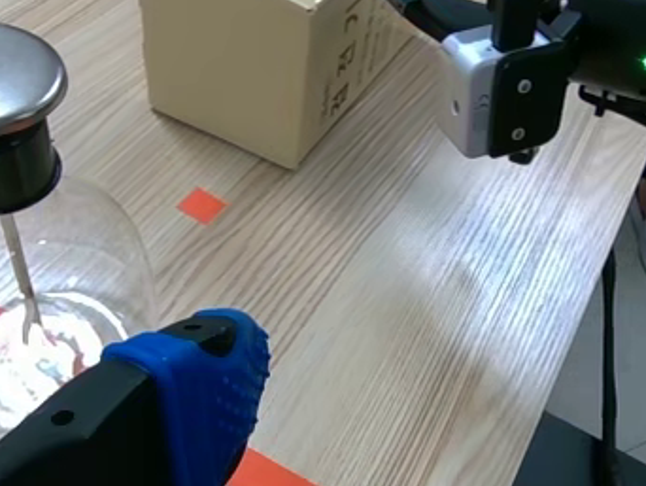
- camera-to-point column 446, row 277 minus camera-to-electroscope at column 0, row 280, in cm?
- 14.0 centimeters
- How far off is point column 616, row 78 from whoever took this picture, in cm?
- 28.5 centimeters
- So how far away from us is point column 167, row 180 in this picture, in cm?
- 41.3 centimeters
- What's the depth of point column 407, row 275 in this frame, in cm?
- 38.9 centimeters
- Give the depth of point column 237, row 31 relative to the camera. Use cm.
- 38.0 centimeters
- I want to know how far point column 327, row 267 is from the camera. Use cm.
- 38.7 centimeters
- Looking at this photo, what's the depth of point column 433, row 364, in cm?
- 35.5 centimeters
